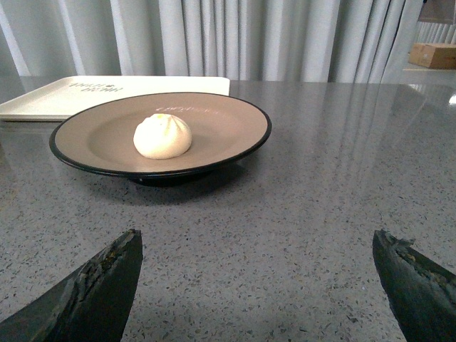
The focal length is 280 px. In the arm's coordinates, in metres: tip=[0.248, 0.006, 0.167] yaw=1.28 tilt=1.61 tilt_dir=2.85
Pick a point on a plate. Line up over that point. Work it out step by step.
Plate: at (230, 127)
Where the gripper would land: below the image
Offset right in the image ≈ -0.007 m
Offset up in the image ≈ 0.249 m
Image right, in the arm's axes = (cos(yaw), sin(yaw)) = (cos(1.28), sin(1.28)) = (0.287, 0.958)
Image up, in the arm's axes = (-sin(yaw), cos(yaw)) = (-0.958, 0.287)
Move = offset right × image right + offset up × image up = -0.007 × (0.287, 0.958) + 0.249 × (-0.958, 0.287) = (-0.241, 0.065) m
Target = tip + move = (0.248, 0.006) + (-0.241, 0.065) = (0.007, 0.071) m
Distance to move = √((-0.241)² + 0.065²) = 0.250 m
Lined up before moving (within 0.02 m)? 0.250 ≥ 0.02, so no
